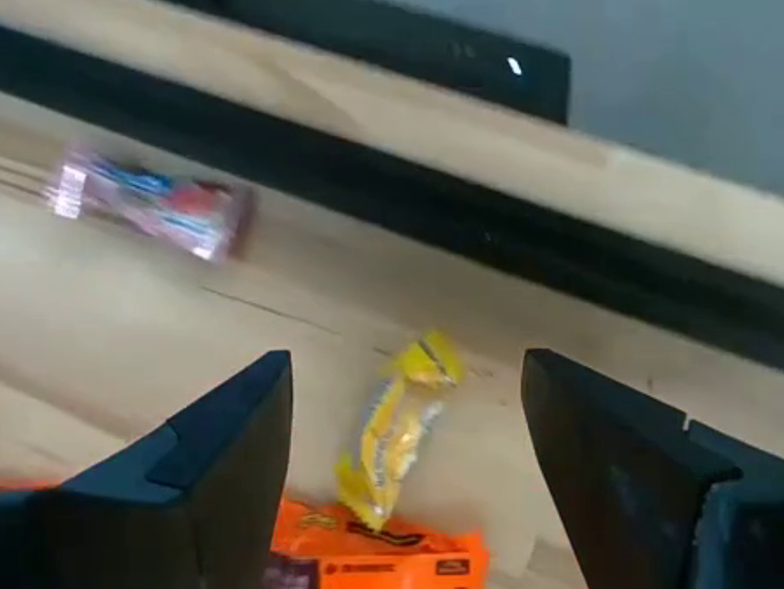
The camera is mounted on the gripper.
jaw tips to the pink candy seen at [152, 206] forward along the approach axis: 7.9 cm
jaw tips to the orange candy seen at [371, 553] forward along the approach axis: 2.0 cm
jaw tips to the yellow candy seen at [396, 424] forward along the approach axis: 4.0 cm
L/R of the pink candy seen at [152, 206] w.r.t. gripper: left
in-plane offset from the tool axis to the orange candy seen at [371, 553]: 0.9 cm left, 6.6 cm down
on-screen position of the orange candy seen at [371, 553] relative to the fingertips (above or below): below
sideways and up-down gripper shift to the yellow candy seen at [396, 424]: 0.2 cm left, 3.9 cm down
